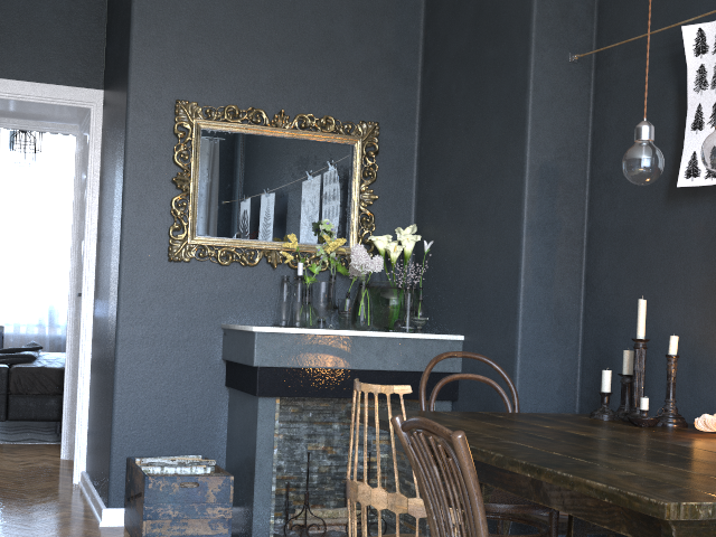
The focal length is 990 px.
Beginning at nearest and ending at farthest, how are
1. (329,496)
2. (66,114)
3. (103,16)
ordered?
(329,496), (103,16), (66,114)

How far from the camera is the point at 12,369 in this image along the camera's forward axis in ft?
23.8

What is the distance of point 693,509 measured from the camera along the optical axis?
1752 mm

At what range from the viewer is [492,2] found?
4525 millimetres

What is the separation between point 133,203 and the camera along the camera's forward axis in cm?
466

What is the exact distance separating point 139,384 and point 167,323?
0.32m

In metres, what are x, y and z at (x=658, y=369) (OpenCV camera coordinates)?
(1.11, 0.38, 3.74)

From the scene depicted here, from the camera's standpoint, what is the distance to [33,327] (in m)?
9.84

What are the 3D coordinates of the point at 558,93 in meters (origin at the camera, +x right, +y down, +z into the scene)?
(0.83, -0.72, 4.21)

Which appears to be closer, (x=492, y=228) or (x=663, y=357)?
(x=663, y=357)

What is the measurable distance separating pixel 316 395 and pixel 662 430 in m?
1.68

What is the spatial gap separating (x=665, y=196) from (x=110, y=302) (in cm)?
265

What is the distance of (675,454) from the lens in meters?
2.45

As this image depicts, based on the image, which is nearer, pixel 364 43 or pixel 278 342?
pixel 278 342

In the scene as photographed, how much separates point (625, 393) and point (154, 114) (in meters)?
2.55

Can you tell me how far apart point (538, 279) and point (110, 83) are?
2.65 m

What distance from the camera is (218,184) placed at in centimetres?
479

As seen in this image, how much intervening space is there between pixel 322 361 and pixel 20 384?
149 inches

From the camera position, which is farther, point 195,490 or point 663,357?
point 195,490

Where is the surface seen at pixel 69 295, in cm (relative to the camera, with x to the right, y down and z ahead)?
(-193, 18, 654)

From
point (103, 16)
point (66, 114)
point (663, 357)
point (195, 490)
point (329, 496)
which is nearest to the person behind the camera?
point (663, 357)

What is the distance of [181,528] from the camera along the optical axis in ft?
13.4

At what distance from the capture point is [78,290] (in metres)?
6.52
